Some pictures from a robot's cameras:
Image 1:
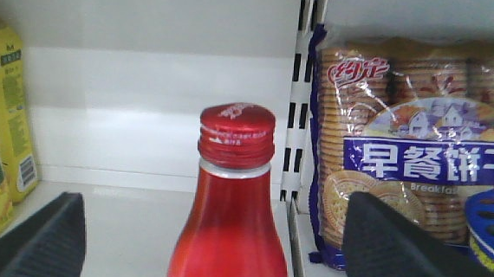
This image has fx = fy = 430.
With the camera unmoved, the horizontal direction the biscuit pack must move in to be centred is left.
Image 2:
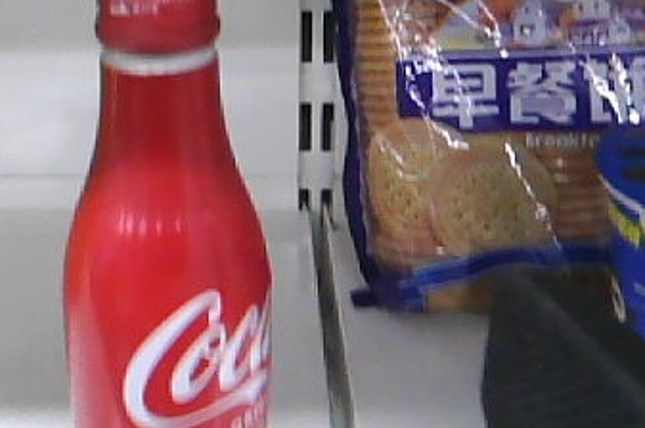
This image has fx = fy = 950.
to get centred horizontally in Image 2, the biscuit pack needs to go left.
